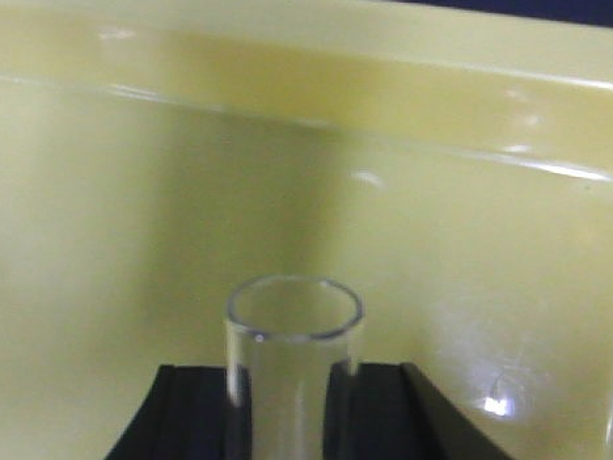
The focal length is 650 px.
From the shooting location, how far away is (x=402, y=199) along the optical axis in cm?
18.8

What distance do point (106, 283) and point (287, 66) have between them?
8.2 cm

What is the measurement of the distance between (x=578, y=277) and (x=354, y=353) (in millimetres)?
96

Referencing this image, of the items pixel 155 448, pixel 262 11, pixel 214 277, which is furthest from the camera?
pixel 214 277

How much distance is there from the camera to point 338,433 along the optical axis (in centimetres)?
9.7

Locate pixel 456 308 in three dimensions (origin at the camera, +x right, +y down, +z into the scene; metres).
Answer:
(0.042, 0.022, 0.183)

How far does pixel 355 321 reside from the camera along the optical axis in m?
0.171

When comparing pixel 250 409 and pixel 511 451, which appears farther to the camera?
pixel 511 451

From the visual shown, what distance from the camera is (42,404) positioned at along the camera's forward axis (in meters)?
0.185

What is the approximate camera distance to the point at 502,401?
176 millimetres

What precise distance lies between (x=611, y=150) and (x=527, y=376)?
63 millimetres

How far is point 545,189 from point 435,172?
0.098 feet

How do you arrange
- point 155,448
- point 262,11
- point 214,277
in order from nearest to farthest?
point 155,448
point 262,11
point 214,277

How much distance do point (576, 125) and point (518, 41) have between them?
0.028 m

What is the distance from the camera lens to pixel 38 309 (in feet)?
0.621

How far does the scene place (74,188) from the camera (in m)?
0.194

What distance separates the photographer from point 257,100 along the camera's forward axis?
0.186m

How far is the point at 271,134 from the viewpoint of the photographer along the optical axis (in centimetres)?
19.2

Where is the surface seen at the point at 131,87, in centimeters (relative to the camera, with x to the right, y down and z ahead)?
(-5.3, -4.3, 19.6)

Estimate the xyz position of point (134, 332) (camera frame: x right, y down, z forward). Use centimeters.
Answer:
(-5.0, 3.0, 18.6)

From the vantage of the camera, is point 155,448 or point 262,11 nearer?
point 155,448

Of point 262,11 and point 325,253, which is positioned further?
point 325,253

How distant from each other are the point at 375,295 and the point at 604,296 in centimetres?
6.0
